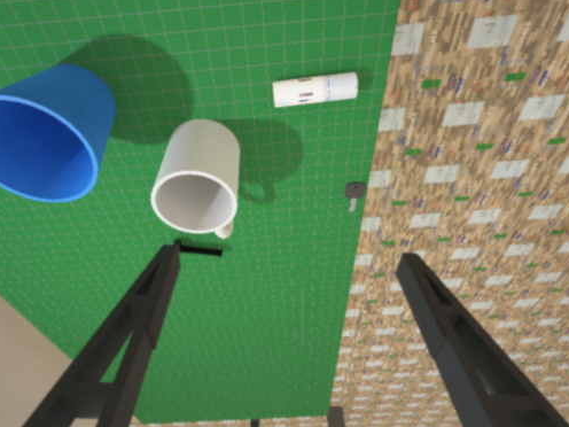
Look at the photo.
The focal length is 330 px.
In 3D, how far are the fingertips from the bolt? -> about 12.9 inches
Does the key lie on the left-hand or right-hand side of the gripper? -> right
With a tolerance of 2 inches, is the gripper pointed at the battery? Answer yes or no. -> yes
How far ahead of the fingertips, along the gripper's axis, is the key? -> about 9.4 inches
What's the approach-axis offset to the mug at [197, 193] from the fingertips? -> about 7.9 inches
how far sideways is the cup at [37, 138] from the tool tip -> left by 8.1 inches
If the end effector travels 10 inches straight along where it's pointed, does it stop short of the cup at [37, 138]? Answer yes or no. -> no
